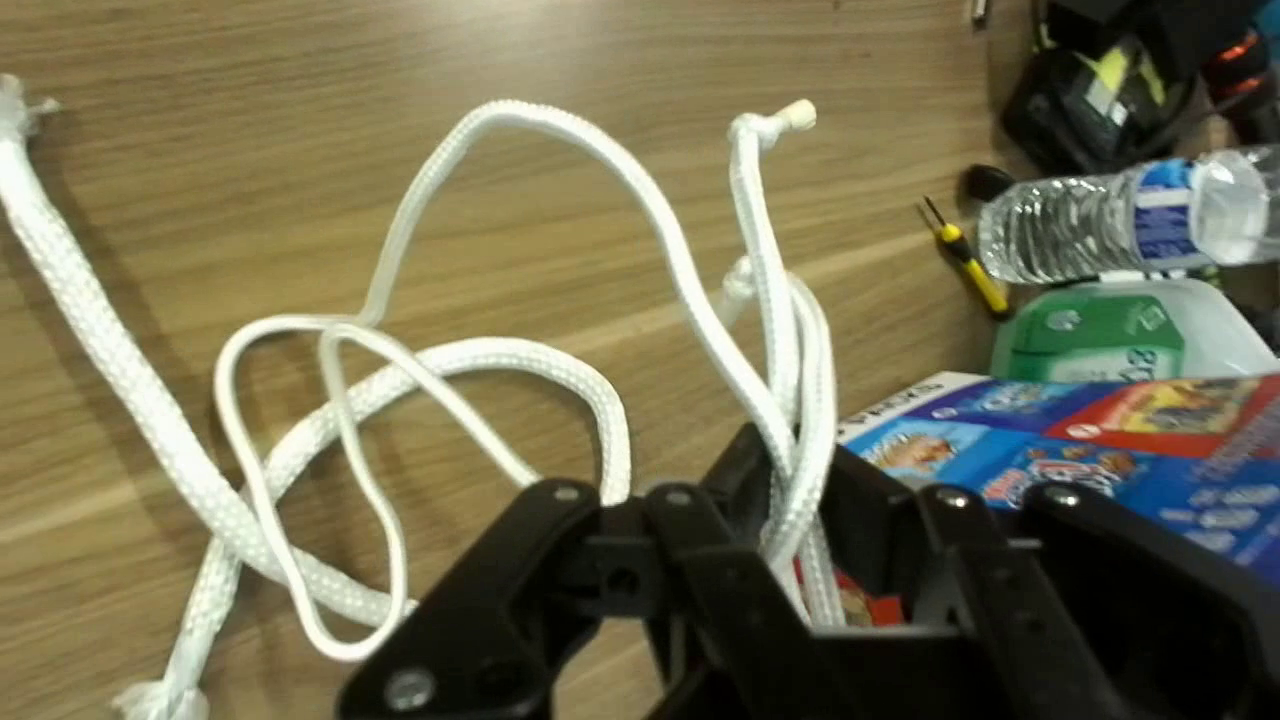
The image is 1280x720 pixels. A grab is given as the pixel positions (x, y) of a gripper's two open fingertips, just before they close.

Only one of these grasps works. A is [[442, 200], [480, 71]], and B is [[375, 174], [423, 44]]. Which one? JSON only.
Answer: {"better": "A", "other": "misses"}

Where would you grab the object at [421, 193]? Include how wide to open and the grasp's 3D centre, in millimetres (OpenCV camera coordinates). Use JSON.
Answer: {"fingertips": [[436, 124], [487, 161]], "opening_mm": 24, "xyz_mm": [-71, -88, 291]}

